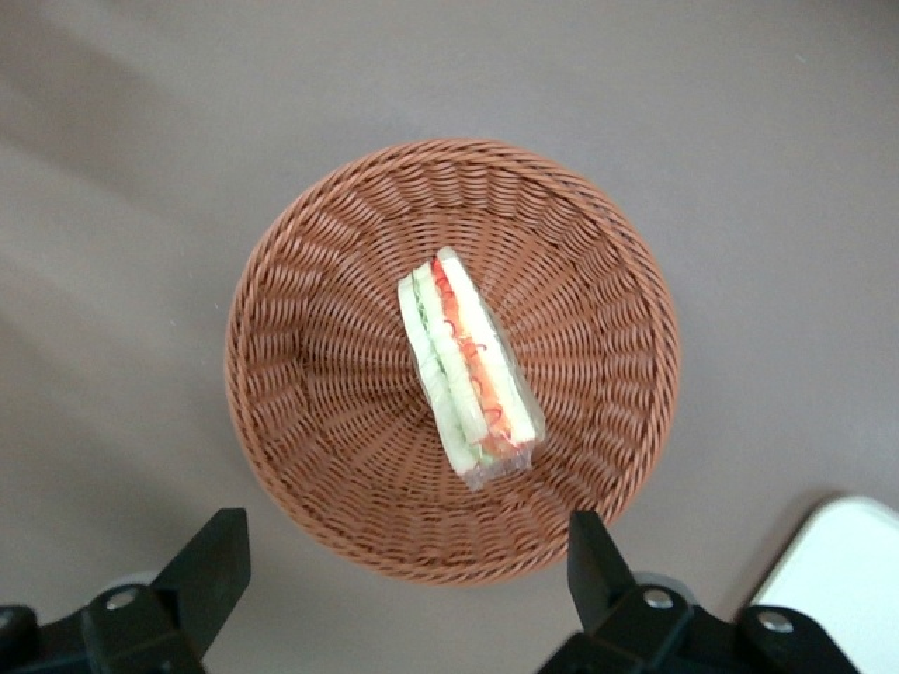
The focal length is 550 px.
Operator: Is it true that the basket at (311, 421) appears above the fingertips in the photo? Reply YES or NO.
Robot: YES.
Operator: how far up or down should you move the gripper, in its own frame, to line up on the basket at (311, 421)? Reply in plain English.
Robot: It's 4.3 cm down.
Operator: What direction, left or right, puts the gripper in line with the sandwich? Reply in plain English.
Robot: It's right for the sandwich.
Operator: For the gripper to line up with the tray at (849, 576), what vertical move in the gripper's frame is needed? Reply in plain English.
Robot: Looks like 16.7 cm down.
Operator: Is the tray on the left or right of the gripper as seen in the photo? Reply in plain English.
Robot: Going by the photo, right.
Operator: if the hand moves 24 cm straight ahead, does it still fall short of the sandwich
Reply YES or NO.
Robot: NO
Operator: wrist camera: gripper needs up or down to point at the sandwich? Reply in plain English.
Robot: Up in the wrist-cam view.
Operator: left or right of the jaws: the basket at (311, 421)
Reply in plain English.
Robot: Easy: left.
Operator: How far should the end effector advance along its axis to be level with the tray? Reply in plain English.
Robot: 22.9 cm from the fingertips.
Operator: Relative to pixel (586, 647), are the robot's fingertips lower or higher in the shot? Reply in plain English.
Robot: The robot's fingertips are higher in the shot.
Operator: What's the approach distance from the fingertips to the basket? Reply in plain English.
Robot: Close to 23.0 cm.
